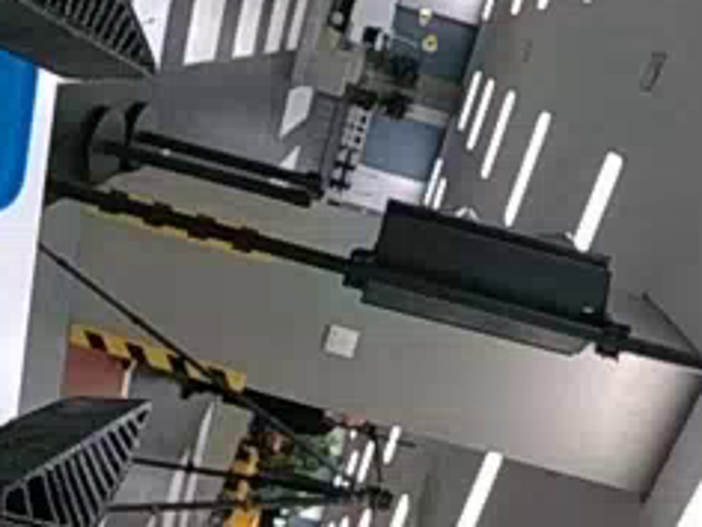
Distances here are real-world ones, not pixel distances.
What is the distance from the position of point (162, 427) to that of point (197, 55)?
9.796 feet

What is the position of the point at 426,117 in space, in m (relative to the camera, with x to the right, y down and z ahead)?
(1.314, -2.509, 10.922)

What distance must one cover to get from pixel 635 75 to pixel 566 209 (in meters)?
1.169

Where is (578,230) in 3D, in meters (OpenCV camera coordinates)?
(1.701, -0.246, 4.721)

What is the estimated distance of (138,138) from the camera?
2.918 meters

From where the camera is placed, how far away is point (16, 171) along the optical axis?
52.1 cm

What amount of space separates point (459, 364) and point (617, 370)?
664 millimetres

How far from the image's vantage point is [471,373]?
2.770m

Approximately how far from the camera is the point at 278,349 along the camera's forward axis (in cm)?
282.7

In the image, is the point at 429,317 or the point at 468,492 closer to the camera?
the point at 429,317

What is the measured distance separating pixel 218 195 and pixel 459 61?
8395mm

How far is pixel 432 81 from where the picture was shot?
34.536 ft

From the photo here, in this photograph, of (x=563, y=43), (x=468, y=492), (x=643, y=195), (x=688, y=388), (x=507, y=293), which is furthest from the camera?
(x=563, y=43)

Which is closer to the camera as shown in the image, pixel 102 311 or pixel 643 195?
pixel 102 311

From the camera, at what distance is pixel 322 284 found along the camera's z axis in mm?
2709

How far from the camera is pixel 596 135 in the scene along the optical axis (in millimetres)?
4929

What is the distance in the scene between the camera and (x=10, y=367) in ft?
2.544

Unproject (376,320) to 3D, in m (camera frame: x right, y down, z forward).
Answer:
(0.111, 0.237, 2.733)

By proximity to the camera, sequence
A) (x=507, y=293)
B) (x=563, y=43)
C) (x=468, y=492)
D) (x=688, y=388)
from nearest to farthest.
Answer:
1. (x=507, y=293)
2. (x=688, y=388)
3. (x=468, y=492)
4. (x=563, y=43)

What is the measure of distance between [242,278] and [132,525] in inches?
131.71

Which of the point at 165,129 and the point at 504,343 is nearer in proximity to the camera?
the point at 504,343

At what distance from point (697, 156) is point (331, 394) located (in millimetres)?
2269

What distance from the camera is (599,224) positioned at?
14.364 feet
